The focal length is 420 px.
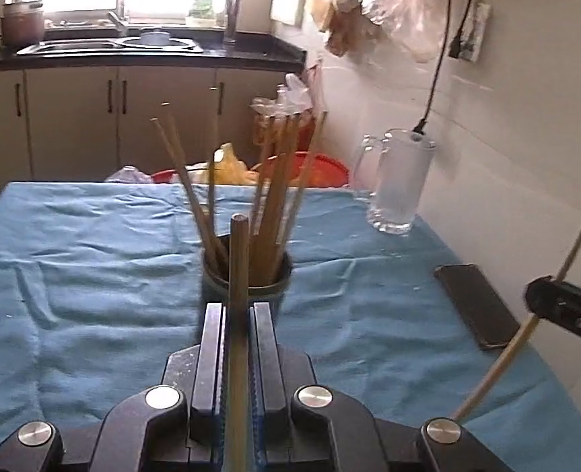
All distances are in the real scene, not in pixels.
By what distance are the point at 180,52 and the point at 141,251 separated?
117.3cm

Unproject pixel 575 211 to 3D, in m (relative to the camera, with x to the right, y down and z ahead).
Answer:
(0.429, -0.028, 0.511)

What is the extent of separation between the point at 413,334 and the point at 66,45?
1718 millimetres

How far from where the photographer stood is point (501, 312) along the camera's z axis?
0.501 metres

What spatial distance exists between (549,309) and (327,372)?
10.07 inches

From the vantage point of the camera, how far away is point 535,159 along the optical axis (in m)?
0.581

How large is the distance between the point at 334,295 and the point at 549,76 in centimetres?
48.0

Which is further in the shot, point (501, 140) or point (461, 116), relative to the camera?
point (461, 116)

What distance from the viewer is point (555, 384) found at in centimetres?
40.7

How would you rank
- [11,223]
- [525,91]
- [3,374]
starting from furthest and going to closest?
1. [525,91]
2. [11,223]
3. [3,374]

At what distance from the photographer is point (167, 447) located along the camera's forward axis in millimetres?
72

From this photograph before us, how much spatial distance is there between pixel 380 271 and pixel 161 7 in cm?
185.8

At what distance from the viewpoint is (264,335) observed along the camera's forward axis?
10.9 cm

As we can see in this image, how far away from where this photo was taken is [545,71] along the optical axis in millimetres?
531

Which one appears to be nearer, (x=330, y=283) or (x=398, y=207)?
(x=330, y=283)

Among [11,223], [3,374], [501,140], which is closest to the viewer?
[3,374]

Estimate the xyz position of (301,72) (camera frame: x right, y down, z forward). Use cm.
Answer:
(5.5, -63.2, 152.3)

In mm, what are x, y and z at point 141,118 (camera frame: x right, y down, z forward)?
(-558, -445, 1449)

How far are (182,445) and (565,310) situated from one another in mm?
180

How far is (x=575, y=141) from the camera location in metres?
0.500

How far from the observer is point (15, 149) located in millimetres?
1349

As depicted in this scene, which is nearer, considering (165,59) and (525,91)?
(525,91)

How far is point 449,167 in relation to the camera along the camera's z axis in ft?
2.601
